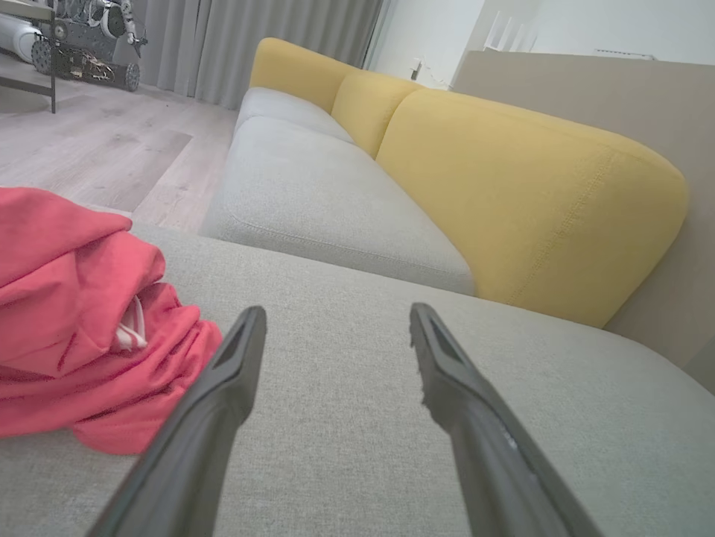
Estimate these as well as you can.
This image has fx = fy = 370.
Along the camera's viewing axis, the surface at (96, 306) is 20 centimetres out.
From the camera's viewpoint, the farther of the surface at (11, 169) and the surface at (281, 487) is the surface at (11, 169).
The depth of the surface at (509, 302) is 79 centimetres.
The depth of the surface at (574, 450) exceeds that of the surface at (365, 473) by 9 centimetres.
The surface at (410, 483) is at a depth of 24 centimetres.
